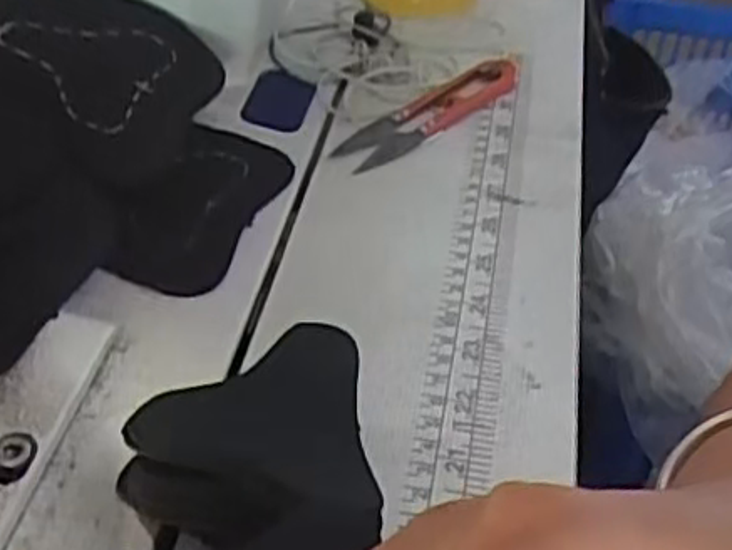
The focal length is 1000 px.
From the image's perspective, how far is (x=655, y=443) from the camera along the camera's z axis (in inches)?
23.25

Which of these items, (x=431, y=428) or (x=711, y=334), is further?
(x=711, y=334)

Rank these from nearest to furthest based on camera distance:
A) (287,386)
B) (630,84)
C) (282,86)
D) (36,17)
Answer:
1. (287,386)
2. (36,17)
3. (282,86)
4. (630,84)

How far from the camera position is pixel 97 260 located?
1.171ft

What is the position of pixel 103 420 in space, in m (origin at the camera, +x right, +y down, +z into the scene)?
(-0.082, 0.045, 0.316)

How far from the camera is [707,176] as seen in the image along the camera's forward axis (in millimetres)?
756

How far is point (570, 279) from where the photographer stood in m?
0.397

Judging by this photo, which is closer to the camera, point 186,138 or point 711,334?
point 186,138

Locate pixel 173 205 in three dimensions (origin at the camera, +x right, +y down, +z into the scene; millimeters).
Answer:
(-74, -27, 390)

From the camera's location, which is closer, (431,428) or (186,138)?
(431,428)

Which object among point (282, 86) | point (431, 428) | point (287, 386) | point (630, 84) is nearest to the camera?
point (287, 386)

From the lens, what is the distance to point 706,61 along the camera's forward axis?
119.1cm

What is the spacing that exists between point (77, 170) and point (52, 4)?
0.100 metres

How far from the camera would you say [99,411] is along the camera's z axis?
0.318m

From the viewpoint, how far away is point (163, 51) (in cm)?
40.9

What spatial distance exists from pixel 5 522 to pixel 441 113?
29.8cm

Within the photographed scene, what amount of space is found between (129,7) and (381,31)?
17.3 cm

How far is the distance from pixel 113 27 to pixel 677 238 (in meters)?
0.314

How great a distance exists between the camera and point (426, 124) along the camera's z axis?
0.483m

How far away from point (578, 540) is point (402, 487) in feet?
0.581

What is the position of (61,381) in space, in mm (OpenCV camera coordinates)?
(-95, 33, 314)

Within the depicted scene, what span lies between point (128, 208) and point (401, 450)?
0.137 metres

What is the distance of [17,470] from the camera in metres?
0.285
